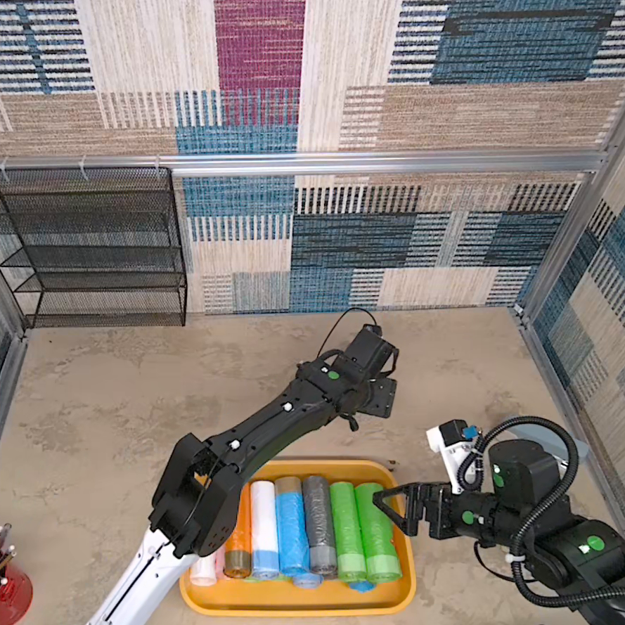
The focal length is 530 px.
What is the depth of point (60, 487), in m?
0.97
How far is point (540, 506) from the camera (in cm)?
56.6
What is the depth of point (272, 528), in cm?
83.3
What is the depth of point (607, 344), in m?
1.00
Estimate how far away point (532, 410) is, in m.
1.05
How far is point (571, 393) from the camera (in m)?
1.13
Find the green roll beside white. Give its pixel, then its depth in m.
(350, 552), 0.806 m
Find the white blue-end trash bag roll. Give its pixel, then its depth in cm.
(263, 503), 86.2 cm
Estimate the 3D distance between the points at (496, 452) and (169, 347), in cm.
75.3
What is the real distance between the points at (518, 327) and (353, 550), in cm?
71.4
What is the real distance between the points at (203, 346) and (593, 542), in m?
0.82
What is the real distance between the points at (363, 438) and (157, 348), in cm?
48.7
